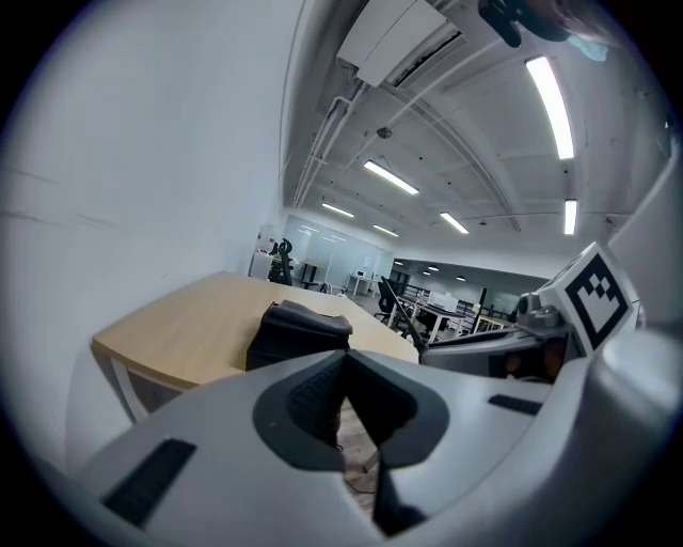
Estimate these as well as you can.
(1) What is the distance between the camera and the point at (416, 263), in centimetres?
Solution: 523.3 cm
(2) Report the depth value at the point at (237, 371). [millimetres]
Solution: 279 mm
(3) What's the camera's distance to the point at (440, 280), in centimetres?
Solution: 508.6 cm
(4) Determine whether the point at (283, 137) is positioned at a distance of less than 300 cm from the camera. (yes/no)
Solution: Yes
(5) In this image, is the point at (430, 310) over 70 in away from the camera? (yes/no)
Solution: Yes
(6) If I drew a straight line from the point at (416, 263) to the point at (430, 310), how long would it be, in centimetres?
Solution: 308.8 cm
